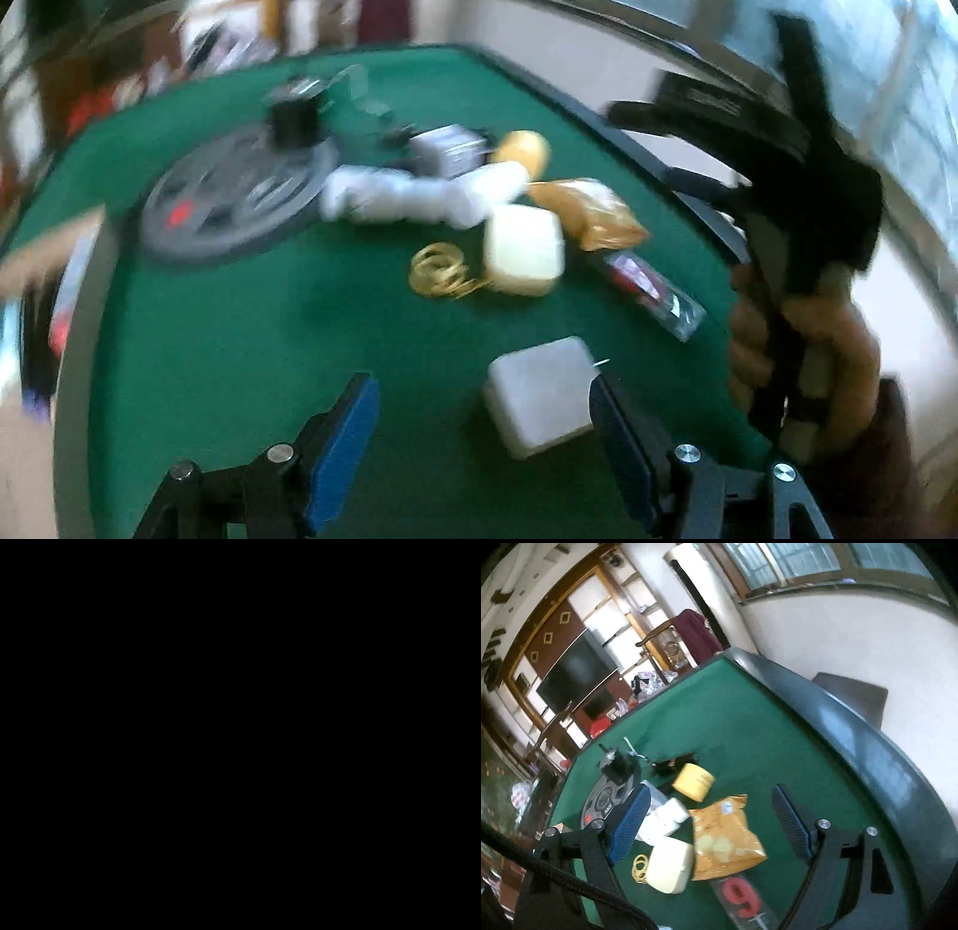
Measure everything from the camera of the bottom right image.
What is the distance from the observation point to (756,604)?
127.2 centimetres

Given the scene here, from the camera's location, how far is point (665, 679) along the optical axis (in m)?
1.265

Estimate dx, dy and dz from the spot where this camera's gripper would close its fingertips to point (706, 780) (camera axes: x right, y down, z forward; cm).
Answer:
(-0.5, 1.1, 7.8)

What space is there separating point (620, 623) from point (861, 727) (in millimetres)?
2304

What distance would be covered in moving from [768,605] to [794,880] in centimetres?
161.4

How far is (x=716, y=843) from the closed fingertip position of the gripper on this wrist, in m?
0.052

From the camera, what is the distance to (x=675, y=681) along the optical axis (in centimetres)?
63.1

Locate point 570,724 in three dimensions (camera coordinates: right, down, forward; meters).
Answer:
(-2.060, -0.215, 2.148)

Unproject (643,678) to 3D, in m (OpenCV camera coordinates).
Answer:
(-0.665, -0.605, 1.684)

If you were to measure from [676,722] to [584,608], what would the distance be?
230.4 centimetres

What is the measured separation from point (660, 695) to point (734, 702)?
362 millimetres

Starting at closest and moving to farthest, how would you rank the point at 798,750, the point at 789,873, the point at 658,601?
the point at 789,873
the point at 798,750
the point at 658,601

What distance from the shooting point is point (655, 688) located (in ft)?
5.744

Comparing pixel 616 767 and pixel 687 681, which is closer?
pixel 616 767

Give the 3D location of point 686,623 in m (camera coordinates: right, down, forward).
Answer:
(-0.144, -0.713, 0.964)

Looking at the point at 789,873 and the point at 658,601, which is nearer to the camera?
the point at 789,873

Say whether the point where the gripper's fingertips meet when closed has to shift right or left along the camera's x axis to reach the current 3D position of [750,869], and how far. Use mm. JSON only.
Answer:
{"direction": "right", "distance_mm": 35}

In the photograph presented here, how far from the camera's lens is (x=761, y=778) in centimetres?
19.7

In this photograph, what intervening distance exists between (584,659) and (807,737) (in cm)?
233.7

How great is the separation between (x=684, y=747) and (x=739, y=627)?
5.722ft

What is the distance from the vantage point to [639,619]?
1601 millimetres

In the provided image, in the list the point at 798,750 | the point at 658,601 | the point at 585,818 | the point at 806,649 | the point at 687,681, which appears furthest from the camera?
the point at 658,601

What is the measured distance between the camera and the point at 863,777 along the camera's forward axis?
12.5 cm

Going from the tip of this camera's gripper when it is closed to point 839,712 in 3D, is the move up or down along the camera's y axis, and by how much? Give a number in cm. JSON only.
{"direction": "up", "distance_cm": 7.0}

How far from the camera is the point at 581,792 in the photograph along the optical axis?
424 millimetres

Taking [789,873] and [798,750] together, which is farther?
[798,750]

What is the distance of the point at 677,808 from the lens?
0.631 ft
